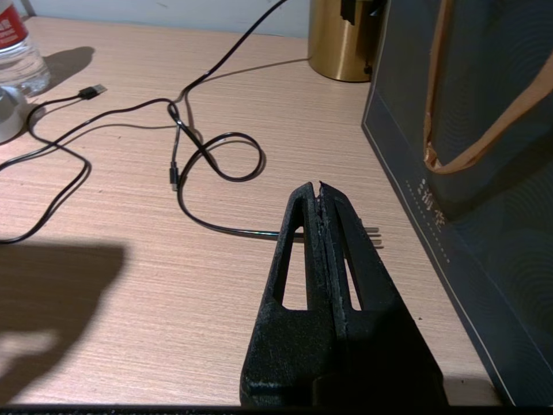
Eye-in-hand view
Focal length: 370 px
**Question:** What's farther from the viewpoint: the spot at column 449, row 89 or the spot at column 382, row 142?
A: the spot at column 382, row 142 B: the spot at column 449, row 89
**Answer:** A

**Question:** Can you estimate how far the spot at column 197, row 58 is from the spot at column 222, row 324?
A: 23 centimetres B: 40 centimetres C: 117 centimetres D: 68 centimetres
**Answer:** B

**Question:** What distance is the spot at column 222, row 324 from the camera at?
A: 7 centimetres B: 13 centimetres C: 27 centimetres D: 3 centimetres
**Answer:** C

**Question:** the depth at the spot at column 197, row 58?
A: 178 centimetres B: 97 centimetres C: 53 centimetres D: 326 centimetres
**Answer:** C

